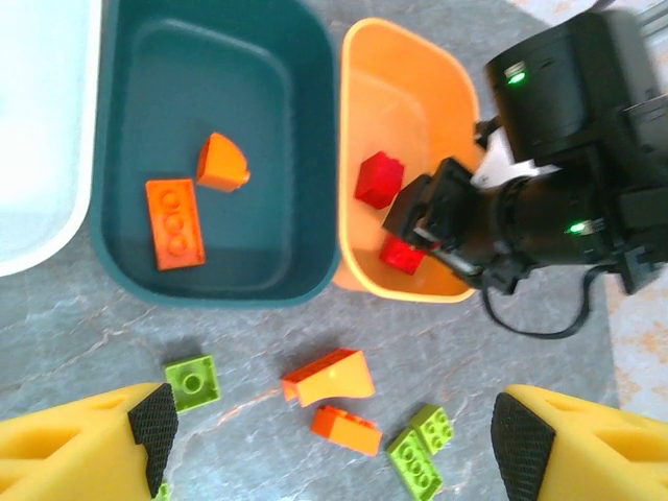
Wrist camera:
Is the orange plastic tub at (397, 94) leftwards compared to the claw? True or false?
False
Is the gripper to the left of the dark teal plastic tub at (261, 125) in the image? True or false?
False
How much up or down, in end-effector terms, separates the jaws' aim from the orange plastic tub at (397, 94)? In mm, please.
Up by 32 millimetres
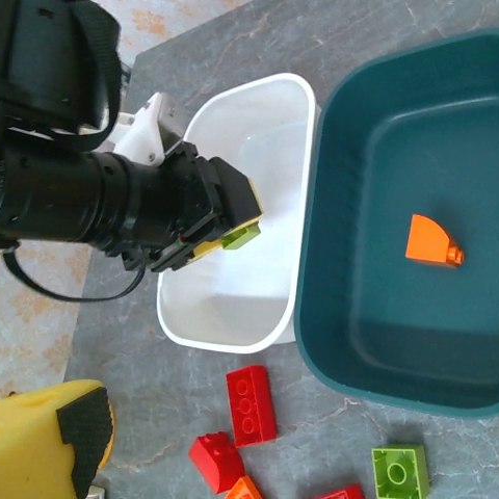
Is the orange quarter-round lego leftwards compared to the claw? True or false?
False
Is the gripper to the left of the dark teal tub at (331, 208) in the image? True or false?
True
